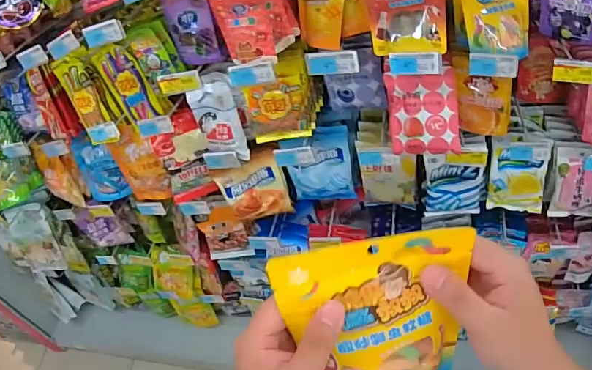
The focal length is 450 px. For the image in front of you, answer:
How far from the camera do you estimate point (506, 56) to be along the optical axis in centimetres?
65.5

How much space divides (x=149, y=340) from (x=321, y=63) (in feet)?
4.523

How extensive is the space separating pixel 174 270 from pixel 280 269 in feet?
3.995

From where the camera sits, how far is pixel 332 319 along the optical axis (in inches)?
11.23

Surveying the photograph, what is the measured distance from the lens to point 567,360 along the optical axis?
26.8 centimetres

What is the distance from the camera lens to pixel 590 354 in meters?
1.210

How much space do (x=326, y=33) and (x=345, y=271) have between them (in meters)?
0.604

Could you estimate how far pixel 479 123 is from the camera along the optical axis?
2.793 feet

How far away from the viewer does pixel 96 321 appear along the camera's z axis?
1.752 metres

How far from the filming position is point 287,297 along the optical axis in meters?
0.282

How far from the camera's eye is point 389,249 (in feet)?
0.912

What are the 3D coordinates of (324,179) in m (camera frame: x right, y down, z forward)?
(0.068, -0.014, 1.068)

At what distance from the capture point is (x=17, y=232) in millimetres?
1439

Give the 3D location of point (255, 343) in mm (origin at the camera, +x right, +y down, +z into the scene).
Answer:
(-27, 107, 293)

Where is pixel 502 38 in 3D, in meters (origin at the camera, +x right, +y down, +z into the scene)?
(0.341, -0.256, 0.669)
